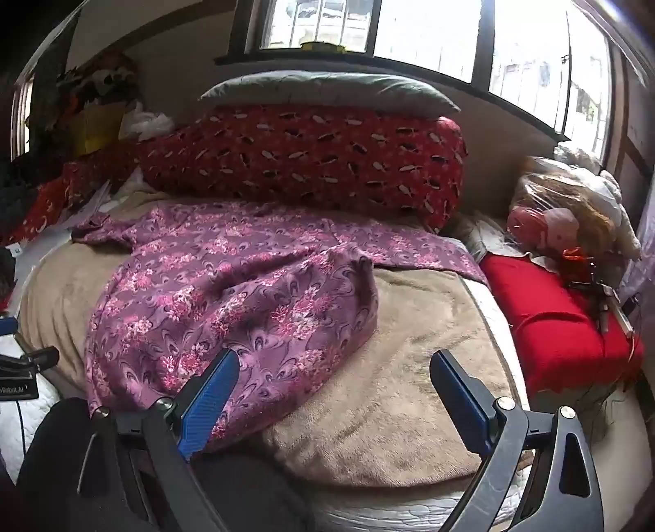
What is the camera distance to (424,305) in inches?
13.90

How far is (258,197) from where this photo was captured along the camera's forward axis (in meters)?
0.65

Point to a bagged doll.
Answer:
(549, 221)

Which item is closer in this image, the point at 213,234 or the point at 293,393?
the point at 293,393

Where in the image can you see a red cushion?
(557, 327)

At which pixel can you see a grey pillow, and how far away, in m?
(328, 90), 0.469 m

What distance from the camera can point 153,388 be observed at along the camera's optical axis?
0.20 meters

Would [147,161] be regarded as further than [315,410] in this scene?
Yes

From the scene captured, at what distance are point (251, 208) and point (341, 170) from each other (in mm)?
245

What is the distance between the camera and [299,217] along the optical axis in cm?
52.4

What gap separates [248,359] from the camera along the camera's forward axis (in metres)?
0.25

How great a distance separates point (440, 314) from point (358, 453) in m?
0.23

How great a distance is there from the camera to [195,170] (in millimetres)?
605

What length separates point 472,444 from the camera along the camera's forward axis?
61 millimetres

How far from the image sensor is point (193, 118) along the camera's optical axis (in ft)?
2.08

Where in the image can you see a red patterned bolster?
[311,164]

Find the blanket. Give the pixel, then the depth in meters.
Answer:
(409,368), 0.268 meters

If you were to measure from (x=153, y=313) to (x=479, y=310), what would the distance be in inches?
18.40

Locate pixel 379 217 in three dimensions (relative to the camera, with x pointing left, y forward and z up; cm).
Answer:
(-12.8, 63.8, 16.3)

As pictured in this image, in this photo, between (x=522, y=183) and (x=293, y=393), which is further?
(x=522, y=183)

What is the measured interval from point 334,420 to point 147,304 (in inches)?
10.13

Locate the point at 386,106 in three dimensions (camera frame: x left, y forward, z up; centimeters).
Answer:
(-13.3, 48.9, 41.7)
